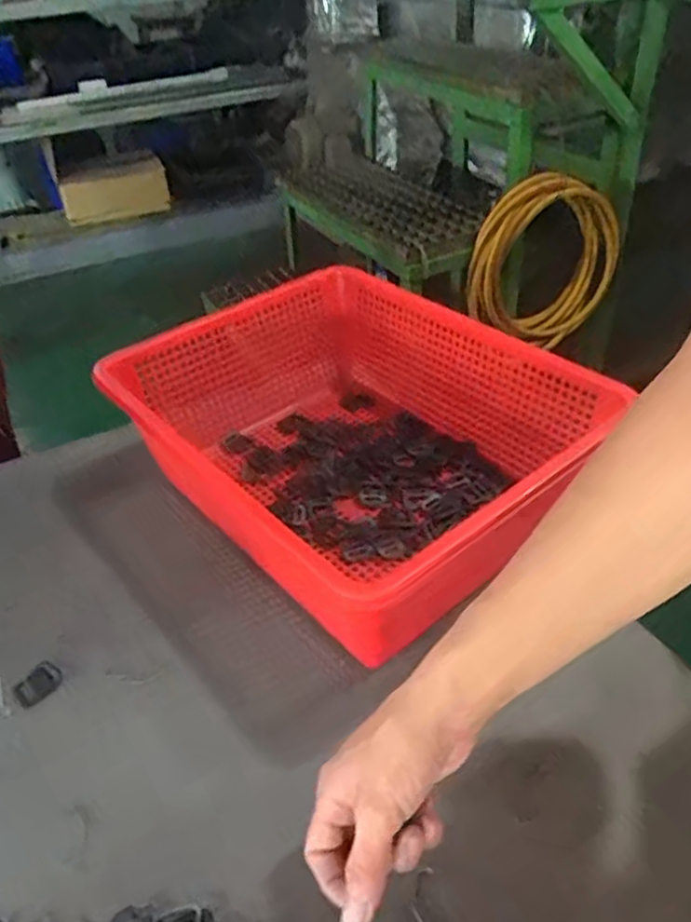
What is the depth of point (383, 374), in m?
0.552
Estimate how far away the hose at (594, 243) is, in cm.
144.9
